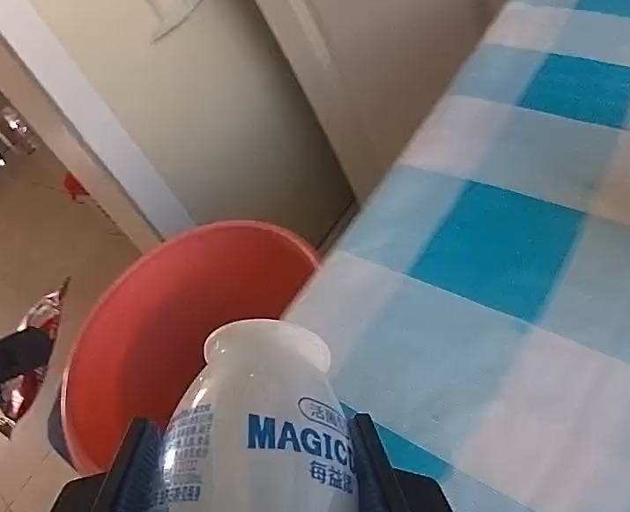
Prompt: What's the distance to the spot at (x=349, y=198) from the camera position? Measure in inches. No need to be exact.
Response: Its depth is about 41 in.

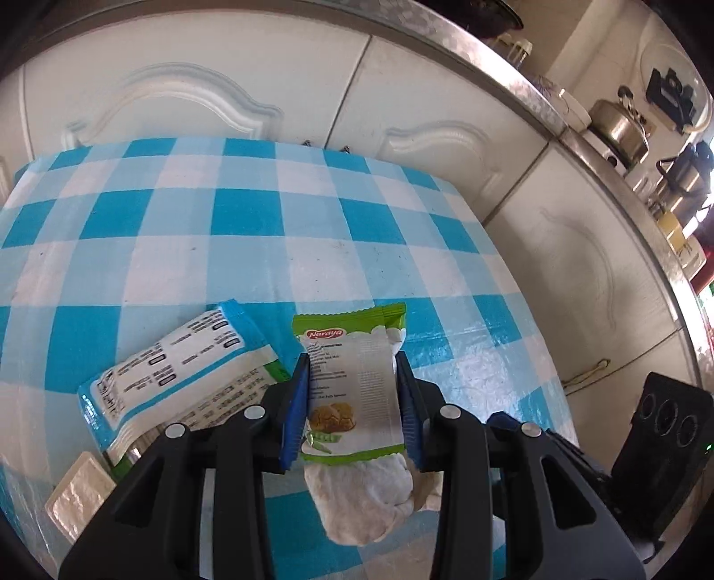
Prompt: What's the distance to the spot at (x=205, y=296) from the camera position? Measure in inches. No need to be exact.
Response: Its depth is about 6 in.

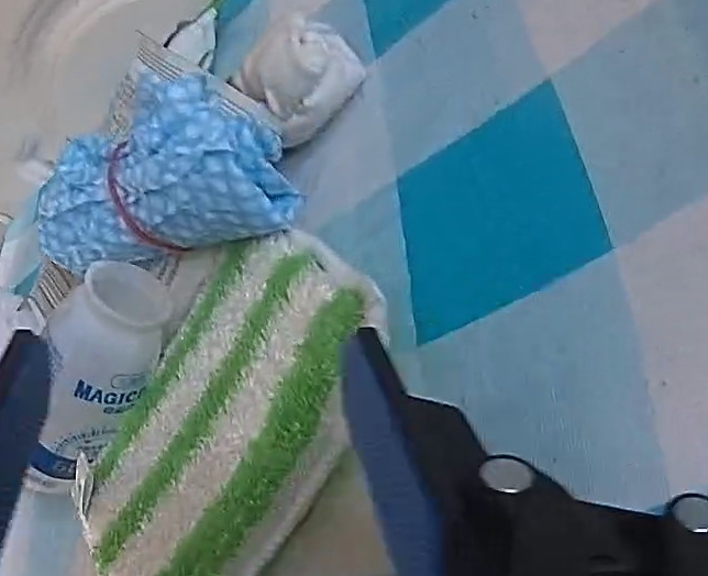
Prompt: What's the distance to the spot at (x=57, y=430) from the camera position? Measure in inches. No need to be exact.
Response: Its depth is about 8 in.

